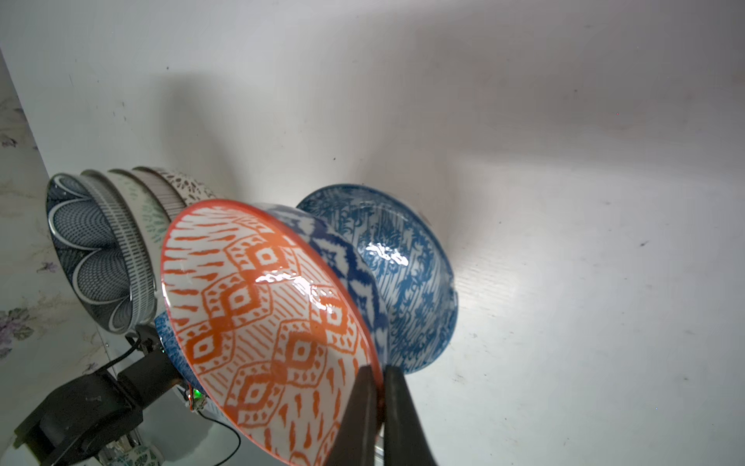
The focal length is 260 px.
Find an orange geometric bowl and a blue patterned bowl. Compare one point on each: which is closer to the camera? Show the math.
Orange geometric bowl: at (272, 335), depth ≈ 15.3 cm
Blue patterned bowl: at (389, 233), depth ≈ 13.0 cm
Compare the depths: 13.0 < 15.3
Closer: blue patterned bowl
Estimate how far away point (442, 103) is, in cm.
15.7
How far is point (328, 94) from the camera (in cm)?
18.5
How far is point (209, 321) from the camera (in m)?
0.137
